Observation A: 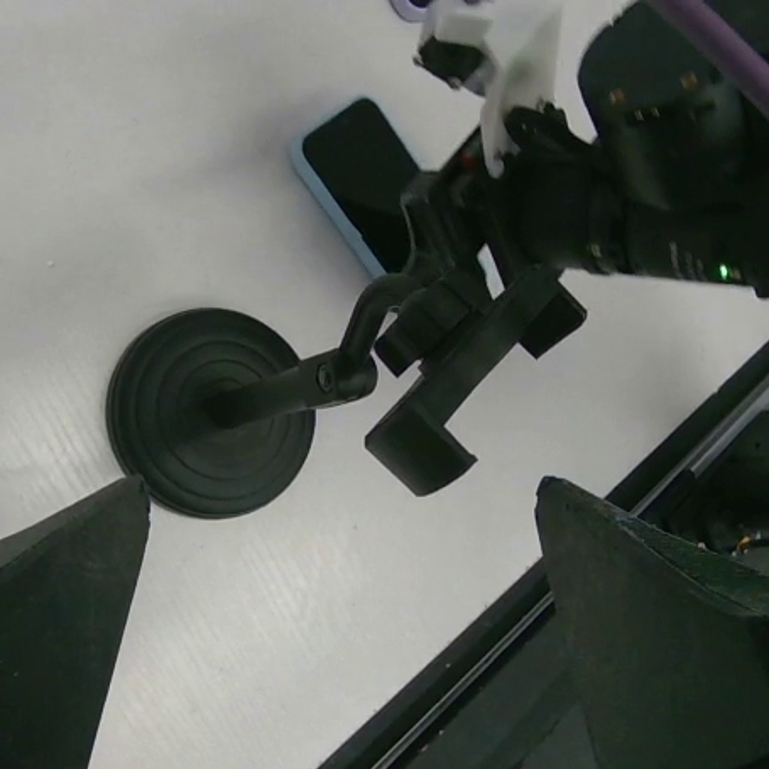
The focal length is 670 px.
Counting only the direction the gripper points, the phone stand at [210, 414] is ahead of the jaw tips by 14 cm.
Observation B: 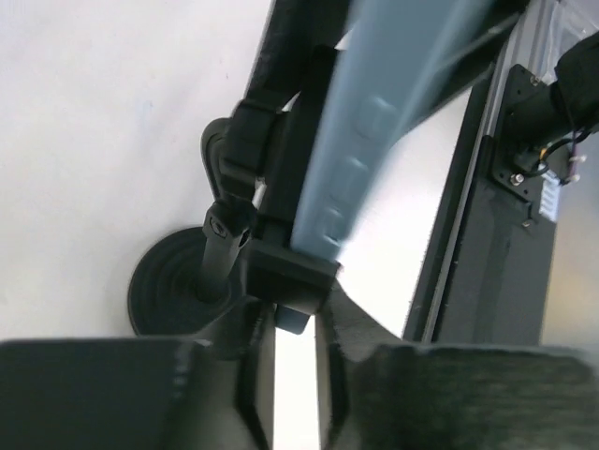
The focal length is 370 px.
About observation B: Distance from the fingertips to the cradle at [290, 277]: 6 cm.
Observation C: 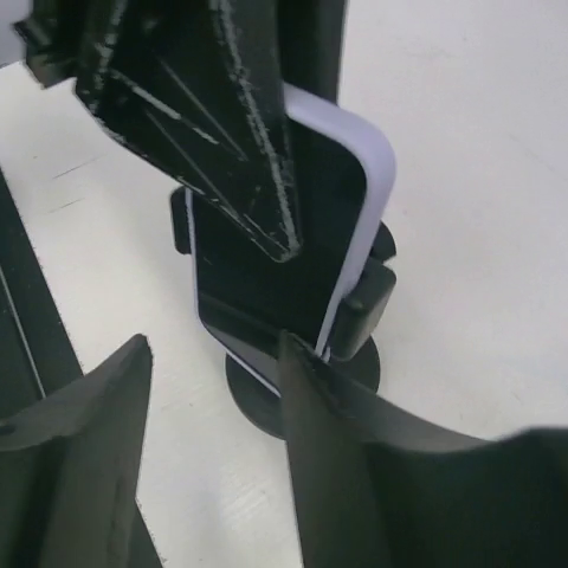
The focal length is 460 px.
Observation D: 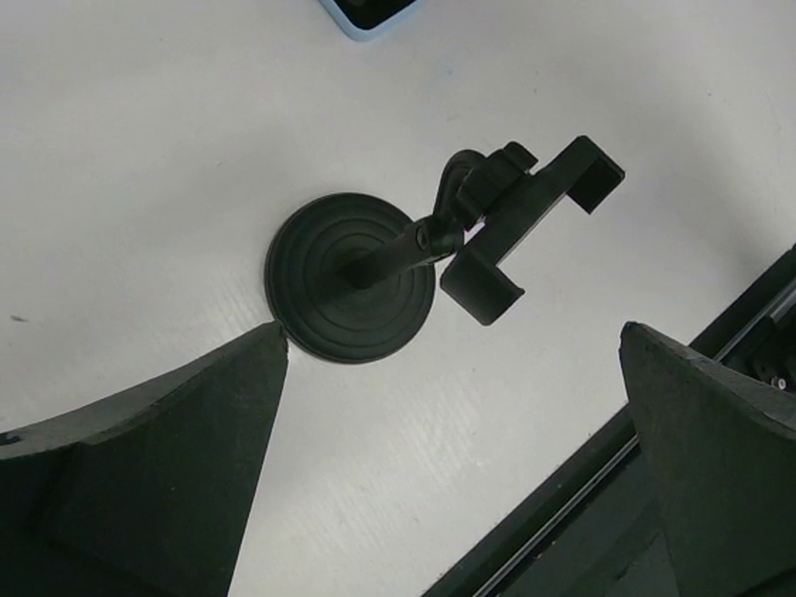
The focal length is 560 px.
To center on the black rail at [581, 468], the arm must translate right.
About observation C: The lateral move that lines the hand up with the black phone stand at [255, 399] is 3 cm right.
